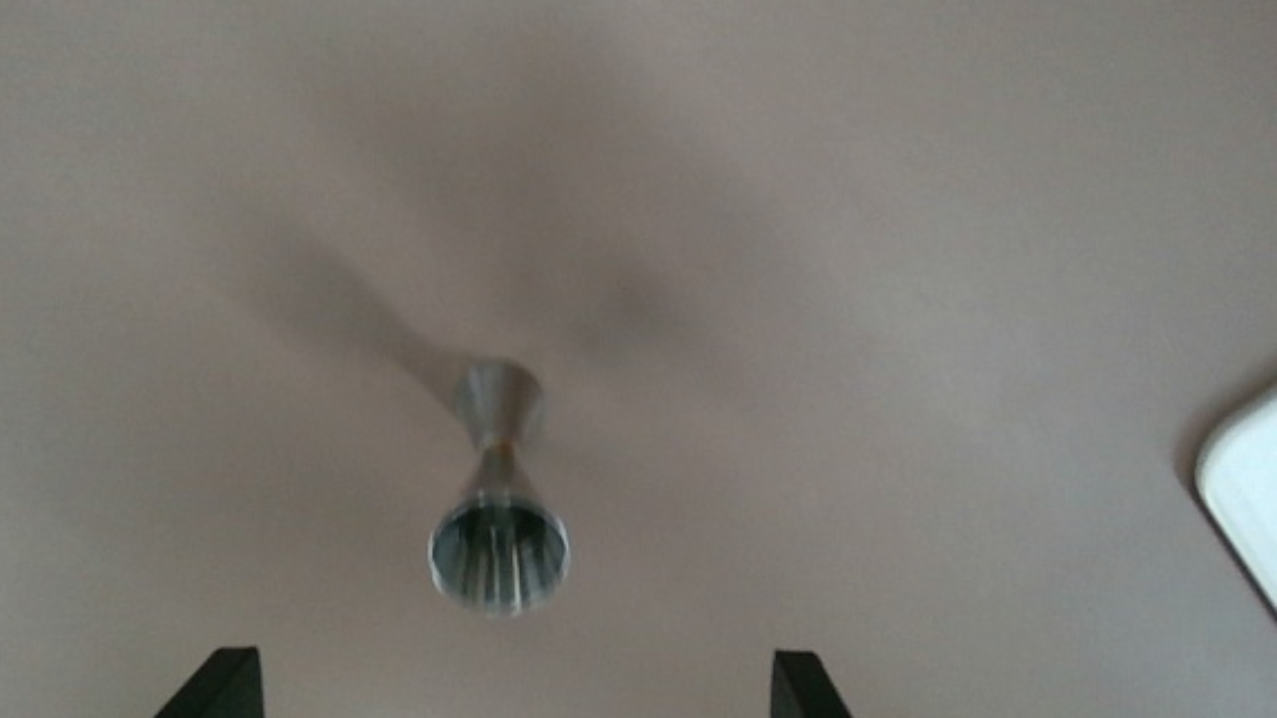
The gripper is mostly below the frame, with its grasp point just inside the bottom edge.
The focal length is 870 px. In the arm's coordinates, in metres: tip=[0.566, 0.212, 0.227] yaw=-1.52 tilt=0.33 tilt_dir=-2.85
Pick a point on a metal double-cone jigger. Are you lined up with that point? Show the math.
Metal double-cone jigger: at (502, 545)
Where the gripper would land: (500, 305)
Error right in the picture: about -0.004 m
Error up in the picture: about -0.057 m
Picture right, in the arm's axes = (cos(yaw), sin(yaw)) = (cos(-1.52), sin(-1.52)) = (0.051, -0.999)
Picture up, in the arm's axes = (-sin(yaw), cos(yaw)) = (0.999, 0.051)
Move = error right * picture right + error up * picture up = -0.004 * (0.051, -0.999) + (-0.057) * (0.999, 0.051) = (-0.057, 0.001) m
New position = tip + move = (0.566, 0.212) + (-0.057, 0.001) = (0.509, 0.213) m
Distance to move = sqrt((-0.057)^2 + 0.001^2) = 0.057 m
Lined up (within 0.02 m)? 0.057 >= 0.02, so no
